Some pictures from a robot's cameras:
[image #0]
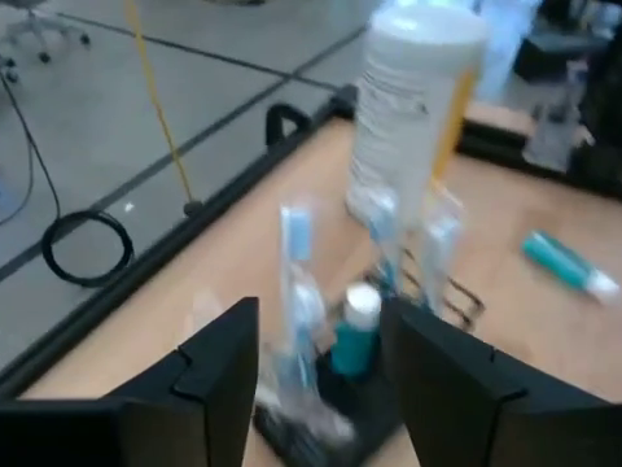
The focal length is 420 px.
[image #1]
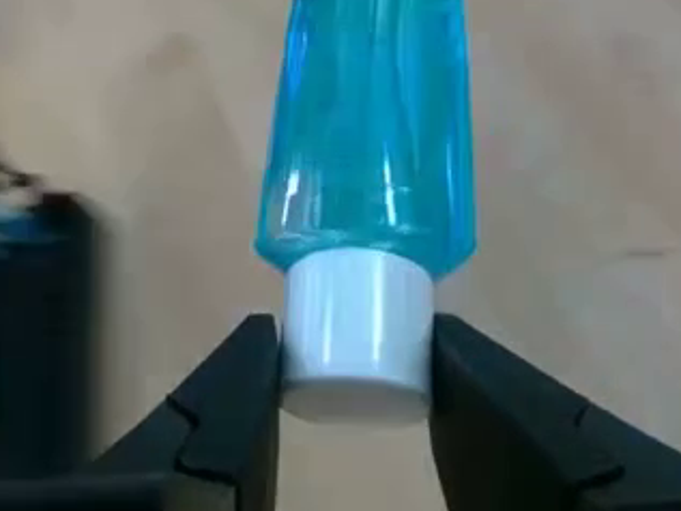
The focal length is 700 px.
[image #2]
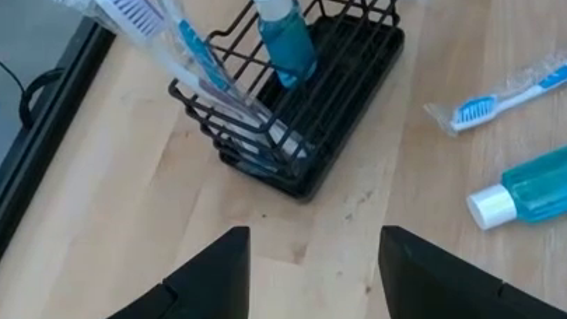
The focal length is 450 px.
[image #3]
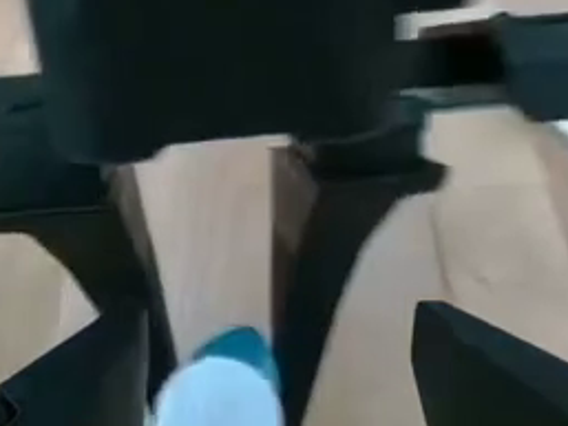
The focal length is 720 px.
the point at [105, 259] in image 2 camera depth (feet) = 1.1
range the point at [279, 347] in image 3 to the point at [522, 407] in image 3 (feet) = 0.3
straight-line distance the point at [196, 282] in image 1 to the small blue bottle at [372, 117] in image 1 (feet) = 0.4
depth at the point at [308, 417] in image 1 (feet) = 0.4
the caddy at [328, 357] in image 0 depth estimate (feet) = 1.1
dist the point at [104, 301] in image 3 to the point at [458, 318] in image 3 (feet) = 0.3
